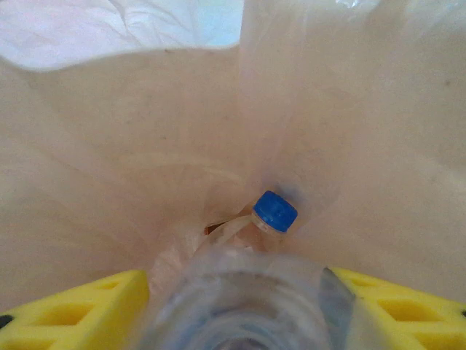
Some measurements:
Give me the fingertip distance to the plastic bottle at x=267, y=216. I need it in cm.
=> Around 11.0 cm, I'd say.
